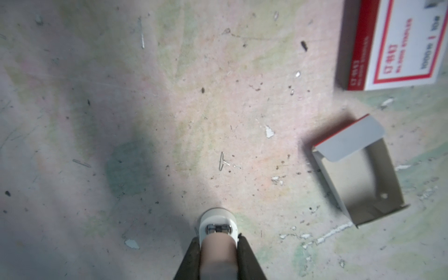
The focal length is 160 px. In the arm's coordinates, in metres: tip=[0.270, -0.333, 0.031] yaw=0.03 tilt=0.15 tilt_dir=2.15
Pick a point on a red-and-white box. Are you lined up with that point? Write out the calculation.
Red-and-white box: at (400, 42)
Where the gripper would land: (218, 219)
Gap right in the picture ≈ 0.076 m
Gap up in the picture ≈ 0.098 m
Picture right, in the arm's axes = (cos(yaw), sin(yaw)) = (cos(0.03), sin(0.03)) = (1.000, 0.030)
Picture up, in the arm's axes = (-sin(yaw), cos(yaw)) = (-0.030, 1.000)
Move = gap right × picture right + gap up × picture up = 0.076 × (1.000, 0.030) + 0.098 × (-0.030, 1.000) = (0.073, 0.100) m
Target = tip + move = (0.270, -0.333) + (0.073, 0.100) = (0.343, -0.233) m
Distance to move = √(0.073² + 0.100²) = 0.124 m
Lined up (within 0.02 m)? 0.124 ≥ 0.02, so no
